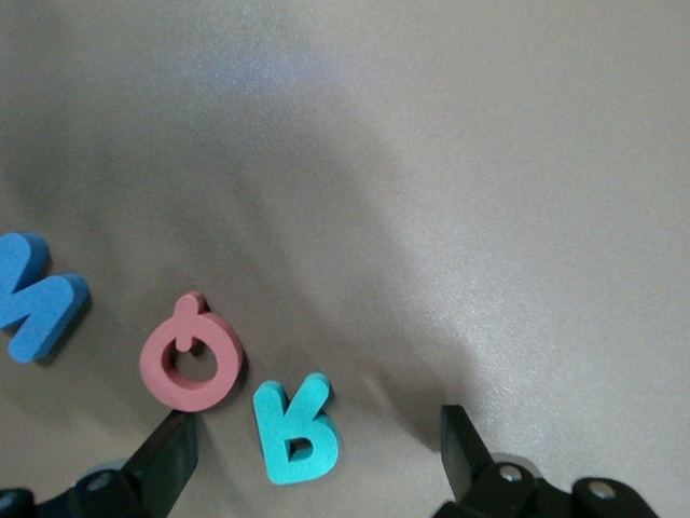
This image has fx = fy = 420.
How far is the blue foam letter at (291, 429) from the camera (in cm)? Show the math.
Physical span ≈ 2.5 cm
Endpoints: (260, 435), (333, 423)
Apparent span = sqrt((333 - 260)^2 + (435 - 423)^2) = 74 px
Depth = focal length * physical span / apparent span = 420 * 2.5 / 74 = 14.2 cm
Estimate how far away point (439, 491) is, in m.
0.148
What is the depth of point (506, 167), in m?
0.144
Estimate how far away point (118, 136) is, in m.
0.142
